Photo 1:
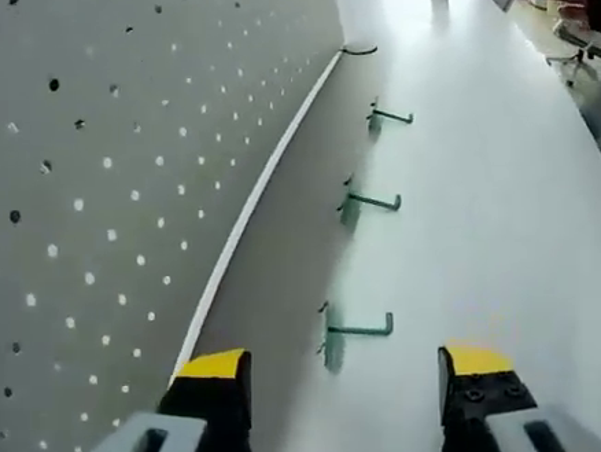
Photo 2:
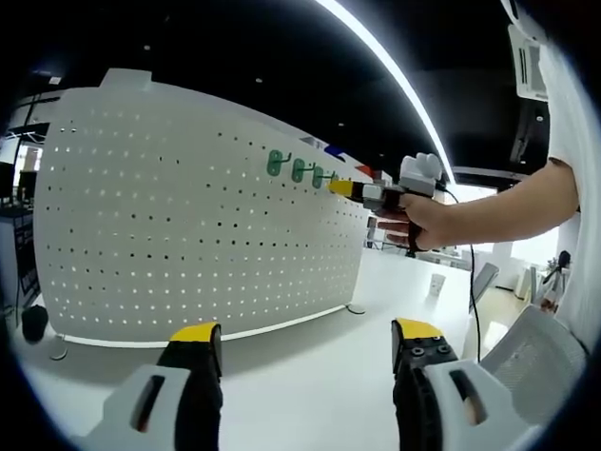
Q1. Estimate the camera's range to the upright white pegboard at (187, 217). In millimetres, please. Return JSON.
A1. {"answer_mm": 245}

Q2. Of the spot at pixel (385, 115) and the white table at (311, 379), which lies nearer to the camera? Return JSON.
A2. {"answer": "white table at (311, 379)"}

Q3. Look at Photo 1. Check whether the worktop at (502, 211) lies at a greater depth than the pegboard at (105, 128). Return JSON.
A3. {"answer": true}

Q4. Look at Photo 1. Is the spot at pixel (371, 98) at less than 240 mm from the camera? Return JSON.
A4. {"answer": false}

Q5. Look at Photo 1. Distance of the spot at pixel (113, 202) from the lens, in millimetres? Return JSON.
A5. {"answer_mm": 128}

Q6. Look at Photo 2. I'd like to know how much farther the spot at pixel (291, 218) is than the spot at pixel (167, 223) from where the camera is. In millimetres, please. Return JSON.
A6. {"answer_mm": 136}

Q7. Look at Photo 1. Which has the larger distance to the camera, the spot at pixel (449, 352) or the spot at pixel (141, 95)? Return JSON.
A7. {"answer": "spot at pixel (141, 95)"}

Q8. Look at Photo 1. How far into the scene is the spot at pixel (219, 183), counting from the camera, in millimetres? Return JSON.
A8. {"answer_mm": 210}

